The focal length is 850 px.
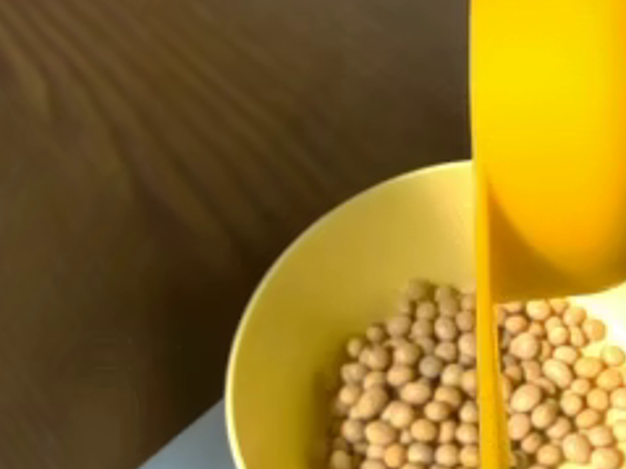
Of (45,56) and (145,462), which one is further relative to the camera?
(45,56)

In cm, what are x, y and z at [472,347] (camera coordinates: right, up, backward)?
(4.5, -3.1, -23.1)

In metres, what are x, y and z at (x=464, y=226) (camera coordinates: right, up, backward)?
(0.043, 0.002, -0.237)

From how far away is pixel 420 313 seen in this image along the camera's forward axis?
0.24 meters

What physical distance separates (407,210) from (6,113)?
0.866ft

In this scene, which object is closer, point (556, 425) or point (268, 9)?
point (556, 425)

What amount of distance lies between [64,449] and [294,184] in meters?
0.13

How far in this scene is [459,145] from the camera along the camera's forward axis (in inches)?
13.89

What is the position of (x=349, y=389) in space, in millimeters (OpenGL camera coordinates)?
(11, -42, -231)

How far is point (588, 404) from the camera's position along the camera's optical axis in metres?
0.22

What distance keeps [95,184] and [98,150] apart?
2.1cm

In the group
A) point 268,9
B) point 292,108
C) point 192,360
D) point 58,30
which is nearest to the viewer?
point 192,360

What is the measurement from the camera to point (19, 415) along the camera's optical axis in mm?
324

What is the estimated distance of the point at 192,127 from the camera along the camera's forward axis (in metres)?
0.40

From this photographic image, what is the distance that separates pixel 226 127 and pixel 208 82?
1.33 inches

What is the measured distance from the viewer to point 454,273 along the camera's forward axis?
248 millimetres

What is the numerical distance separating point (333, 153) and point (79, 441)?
5.90 inches

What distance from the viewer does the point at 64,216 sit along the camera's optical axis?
1.256 feet

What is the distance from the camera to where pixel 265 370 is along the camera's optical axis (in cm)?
21.9

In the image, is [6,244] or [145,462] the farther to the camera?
[6,244]

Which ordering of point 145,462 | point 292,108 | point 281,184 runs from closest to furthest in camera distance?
point 145,462
point 281,184
point 292,108

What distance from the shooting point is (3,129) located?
42.9cm

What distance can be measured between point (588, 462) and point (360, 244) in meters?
0.09
